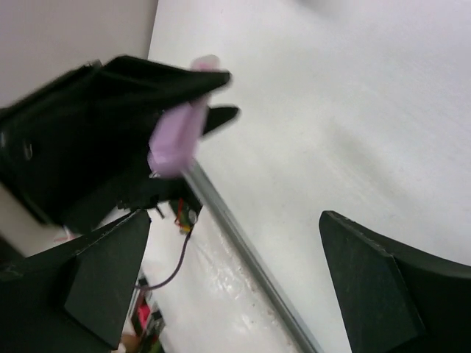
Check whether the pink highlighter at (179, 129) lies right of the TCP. Nope.
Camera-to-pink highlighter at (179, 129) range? Roughly 15.6 centimeters.
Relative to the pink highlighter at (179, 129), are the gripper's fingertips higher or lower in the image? Lower.
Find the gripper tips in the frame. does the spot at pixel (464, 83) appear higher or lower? Higher.
